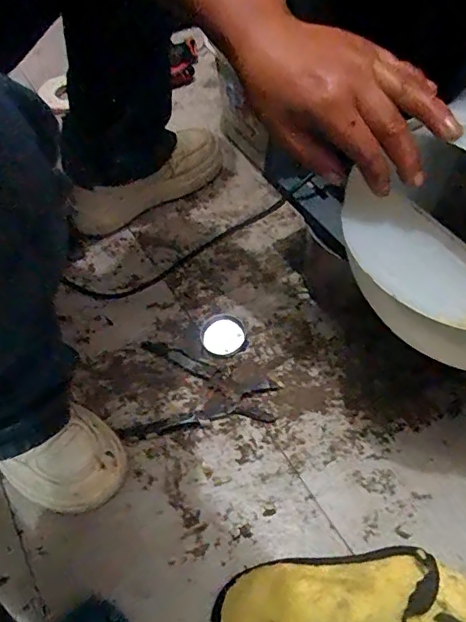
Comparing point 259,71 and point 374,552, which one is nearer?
point 259,71

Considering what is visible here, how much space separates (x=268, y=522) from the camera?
0.49 meters

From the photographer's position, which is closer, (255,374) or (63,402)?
(63,402)

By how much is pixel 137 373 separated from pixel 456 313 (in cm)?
38.6

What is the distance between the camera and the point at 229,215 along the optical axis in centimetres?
71.8

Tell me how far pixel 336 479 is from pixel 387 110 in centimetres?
36.1

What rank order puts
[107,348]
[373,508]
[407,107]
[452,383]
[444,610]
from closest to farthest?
[407,107] → [444,610] → [373,508] → [452,383] → [107,348]

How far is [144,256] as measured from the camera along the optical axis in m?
0.69

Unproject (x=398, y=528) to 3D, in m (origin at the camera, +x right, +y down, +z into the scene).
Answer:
(0.162, 0.212, 0.479)

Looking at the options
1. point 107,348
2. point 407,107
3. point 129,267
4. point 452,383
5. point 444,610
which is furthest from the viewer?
point 129,267

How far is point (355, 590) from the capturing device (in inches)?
17.79

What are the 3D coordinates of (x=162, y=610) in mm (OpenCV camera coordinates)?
(-66, 278, 456)

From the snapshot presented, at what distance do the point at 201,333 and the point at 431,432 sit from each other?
0.28 metres

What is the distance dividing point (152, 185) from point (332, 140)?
429mm

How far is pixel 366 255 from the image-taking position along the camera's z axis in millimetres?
341

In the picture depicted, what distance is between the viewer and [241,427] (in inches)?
21.43

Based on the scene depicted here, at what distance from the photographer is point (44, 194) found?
1.671 feet

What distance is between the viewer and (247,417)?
0.55 meters

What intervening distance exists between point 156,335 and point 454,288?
1.253 ft

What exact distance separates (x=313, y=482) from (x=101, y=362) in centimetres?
28.5

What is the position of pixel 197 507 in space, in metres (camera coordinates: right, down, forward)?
(-0.037, 0.202, 0.505)

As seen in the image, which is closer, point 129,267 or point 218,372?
point 218,372

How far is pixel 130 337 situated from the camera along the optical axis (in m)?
0.62
